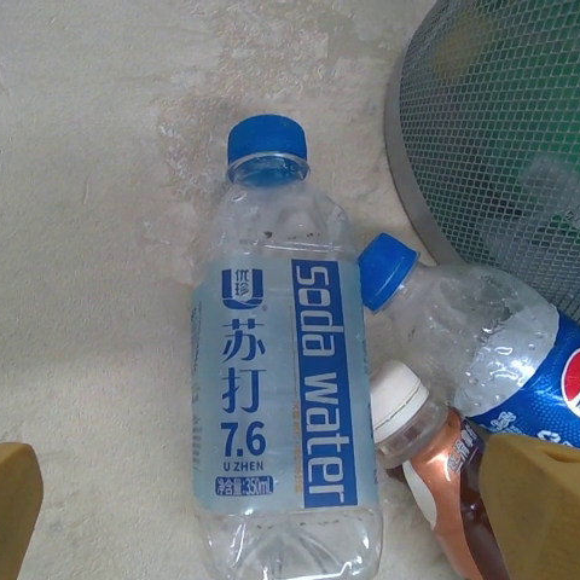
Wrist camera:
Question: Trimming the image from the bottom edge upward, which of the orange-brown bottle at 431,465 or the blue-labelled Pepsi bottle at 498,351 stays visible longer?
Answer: the blue-labelled Pepsi bottle

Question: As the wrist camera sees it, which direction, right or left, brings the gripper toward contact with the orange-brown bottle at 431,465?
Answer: right

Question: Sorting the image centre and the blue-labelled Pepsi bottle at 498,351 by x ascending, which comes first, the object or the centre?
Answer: the centre

